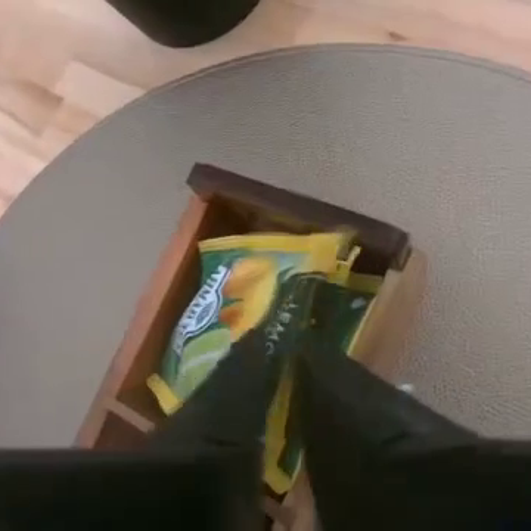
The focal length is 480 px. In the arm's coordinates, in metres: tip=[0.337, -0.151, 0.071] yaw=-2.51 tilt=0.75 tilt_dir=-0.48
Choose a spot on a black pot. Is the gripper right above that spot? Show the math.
Black pot: pixel (185, 22)
Going straight down, the gripper lands at: (347, 375)
Error right in the image ~ -0.063 m
Error up in the image ~ 0.166 m
Image right, in the arm's axes = (cos(yaw), sin(yaw)) = (cos(-2.51), sin(-2.51)) = (-0.807, -0.590)
Image up, in the arm's axes = (-sin(yaw), cos(yaw)) = (0.590, -0.807)
Move = error right * image right + error up * image up = -0.063 * (-0.807, -0.590) + 0.166 * (0.590, -0.807) = (0.149, -0.097) m
New position = tip + move = (0.337, -0.151) + (0.149, -0.097) = (0.486, -0.248) m
Distance to move = sqrt(0.149**2 + (-0.097)**2) = 0.178 m
Lined up (within 0.02 m)? 0.178 >= 0.02, so no
